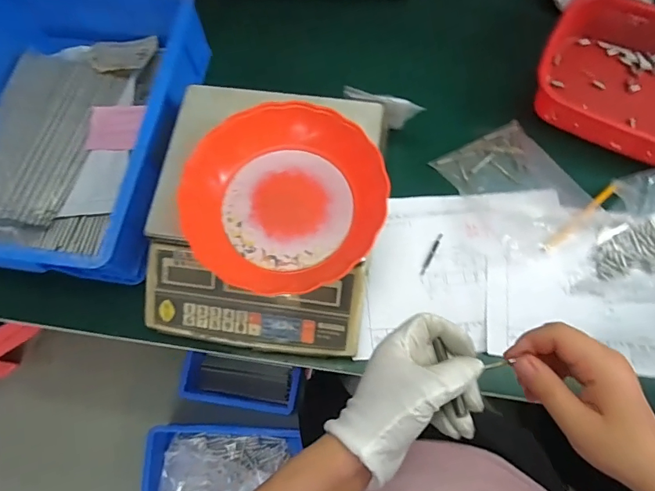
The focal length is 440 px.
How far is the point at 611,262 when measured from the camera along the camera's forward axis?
566mm

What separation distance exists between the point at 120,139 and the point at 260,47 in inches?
10.87

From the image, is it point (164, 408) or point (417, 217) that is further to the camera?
point (164, 408)

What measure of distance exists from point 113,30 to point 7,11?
137 mm

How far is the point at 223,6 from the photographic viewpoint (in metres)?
0.708

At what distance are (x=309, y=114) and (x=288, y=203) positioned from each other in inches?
3.87

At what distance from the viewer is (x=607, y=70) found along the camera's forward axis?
2.078 ft

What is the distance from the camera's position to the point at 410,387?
27.9 cm

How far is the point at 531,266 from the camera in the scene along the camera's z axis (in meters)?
0.566

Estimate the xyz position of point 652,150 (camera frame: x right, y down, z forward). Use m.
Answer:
(0.411, -0.120, 0.563)

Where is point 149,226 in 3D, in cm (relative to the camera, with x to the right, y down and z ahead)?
(-20.1, -2.2, 50.1)

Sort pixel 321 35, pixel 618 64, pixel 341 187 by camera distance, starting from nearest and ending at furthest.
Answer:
1. pixel 341 187
2. pixel 618 64
3. pixel 321 35

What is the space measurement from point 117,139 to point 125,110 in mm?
43

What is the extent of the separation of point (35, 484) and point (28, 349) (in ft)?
1.265

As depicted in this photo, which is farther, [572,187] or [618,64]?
[618,64]

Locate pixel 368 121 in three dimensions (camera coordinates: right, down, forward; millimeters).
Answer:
(49, -148, 528)

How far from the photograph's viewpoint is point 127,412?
1.435m

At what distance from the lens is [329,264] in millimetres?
454

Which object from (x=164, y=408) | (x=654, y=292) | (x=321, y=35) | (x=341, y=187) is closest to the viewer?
(x=341, y=187)

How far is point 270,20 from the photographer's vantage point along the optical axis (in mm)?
723

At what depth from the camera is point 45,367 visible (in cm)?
131.0

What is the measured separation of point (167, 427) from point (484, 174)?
977 mm

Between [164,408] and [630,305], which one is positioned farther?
[164,408]
